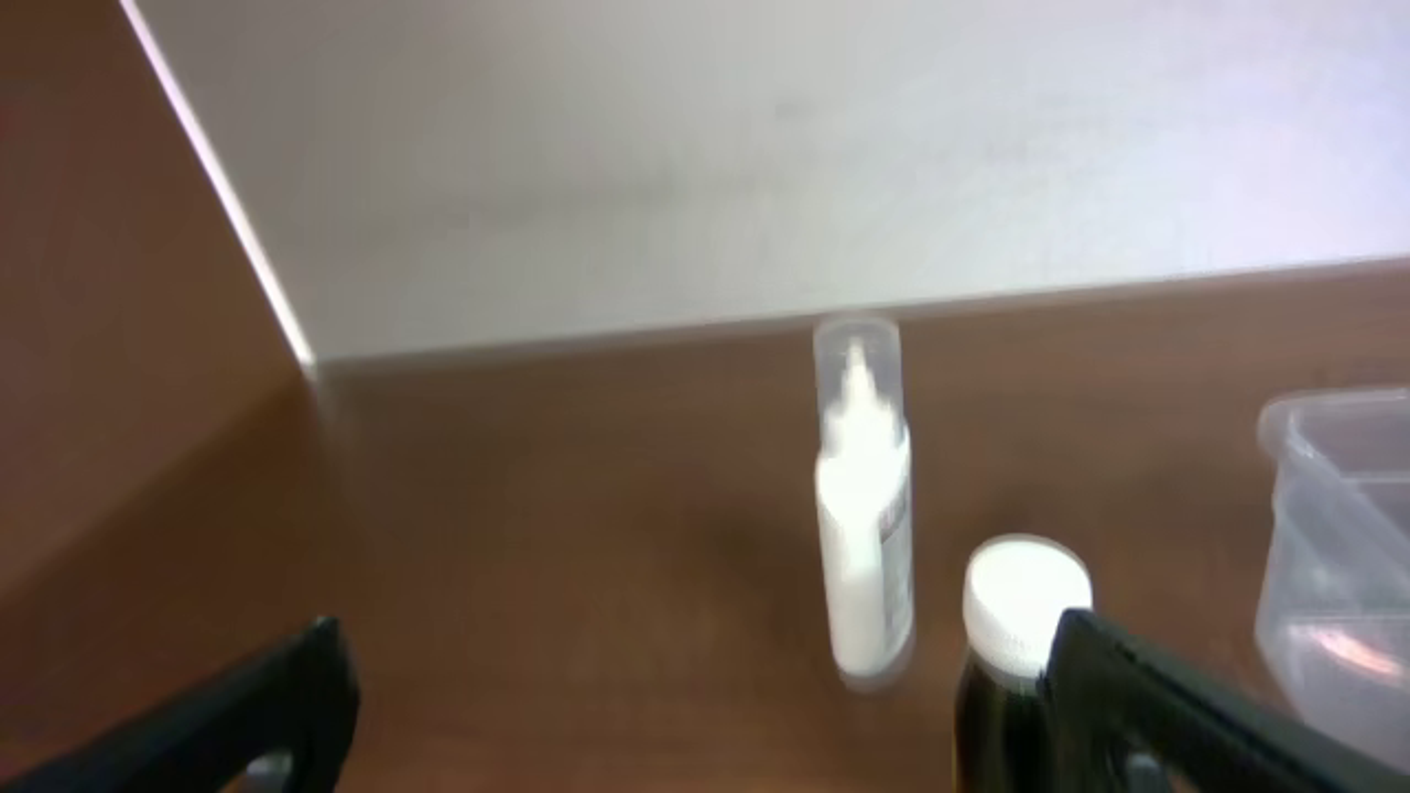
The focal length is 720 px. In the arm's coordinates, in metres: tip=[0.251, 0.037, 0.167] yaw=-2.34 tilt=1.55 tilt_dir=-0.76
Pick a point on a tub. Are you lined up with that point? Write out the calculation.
Tub: pixel (1345, 549)
Spot straight below the gripper: below the picture
Offset right in the picture ≈ 0.178 m
Offset up in the picture ≈ 0.099 m
Picture right, in the arm's axes = (cos(yaw), sin(yaw)) = (cos(-2.34), sin(-2.34)) = (-0.696, -0.718)
Picture up, in the arm's axes = (-sin(yaw), cos(yaw)) = (0.718, -0.696)
Move = offset right × picture right + offset up × picture up = 0.178 × (-0.696, -0.718) + 0.099 × (0.718, -0.696) = (-0.053, -0.197) m
New position = tip + move = (0.251, 0.037) + (-0.053, -0.197) = (0.198, -0.160) m
Length of the move = √((-0.053)² + (-0.197)²) = 0.204 m
Lined up (within 0.02 m)? 0.204 ≥ 0.02, so no
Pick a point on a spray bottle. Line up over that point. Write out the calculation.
Spray bottle: pixel (866, 518)
Spot straight below the gripper: below the picture
Offset right in the picture ≈ 0.042 m
Offset up in the picture ≈ 0.133 m
Picture right, in the arm's axes = (cos(yaw), sin(yaw)) = (cos(-2.34), sin(-2.34)) = (-0.696, -0.718)
Picture up, in the arm's axes = (-sin(yaw), cos(yaw)) = (0.718, -0.696)
Move = offset right × picture right + offset up × picture up = 0.042 × (-0.696, -0.718) + 0.133 × (0.718, -0.696) = (0.066, -0.123) m
New position = tip + move = (0.251, 0.037) + (0.066, -0.123) = (0.317, -0.086) m
Length of the move = √(0.066² + (-0.123)²) = 0.140 m
Lined up before moving (within 0.02 m)? 0.140 ≥ 0.02, so no
